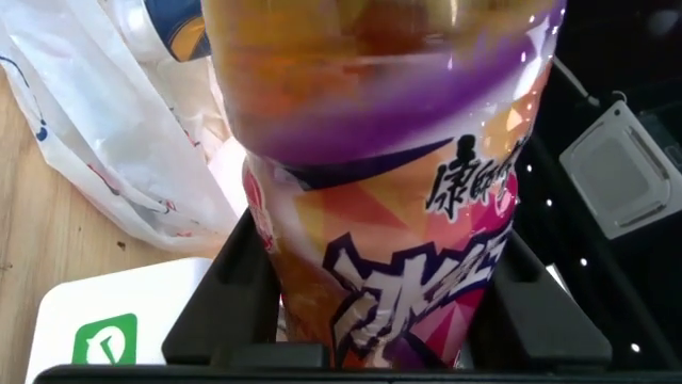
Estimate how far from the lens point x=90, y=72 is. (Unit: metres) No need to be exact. 0.14 m
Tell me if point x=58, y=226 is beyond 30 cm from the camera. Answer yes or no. No
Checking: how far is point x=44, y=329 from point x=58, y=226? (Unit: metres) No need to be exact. 0.04 m
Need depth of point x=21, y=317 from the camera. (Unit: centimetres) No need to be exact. 11 cm
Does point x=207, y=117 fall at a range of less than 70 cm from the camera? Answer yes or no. Yes
